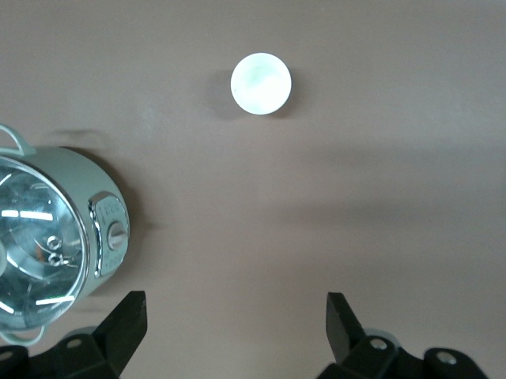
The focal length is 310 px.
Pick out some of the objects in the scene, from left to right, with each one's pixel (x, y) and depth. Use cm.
- light green slow cooker: [65, 226], 46.0 cm
- white round ball: [261, 83], 46.9 cm

